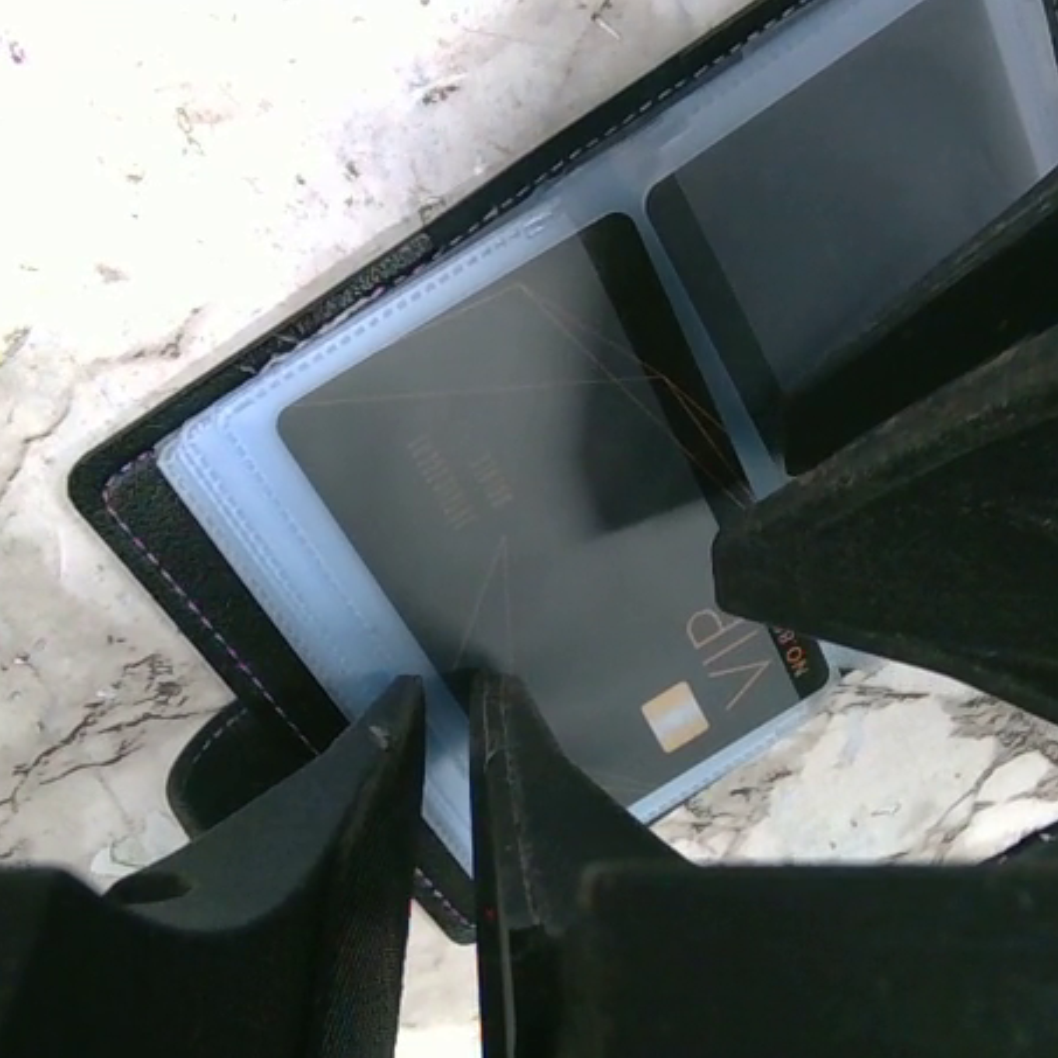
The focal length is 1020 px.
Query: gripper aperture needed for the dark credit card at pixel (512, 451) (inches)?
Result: 2.1 in
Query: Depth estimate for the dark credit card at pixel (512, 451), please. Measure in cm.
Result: 14.0 cm
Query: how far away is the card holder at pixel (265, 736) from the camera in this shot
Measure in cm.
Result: 14.9 cm
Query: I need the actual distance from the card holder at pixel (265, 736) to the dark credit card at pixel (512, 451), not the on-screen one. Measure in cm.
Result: 5.6 cm
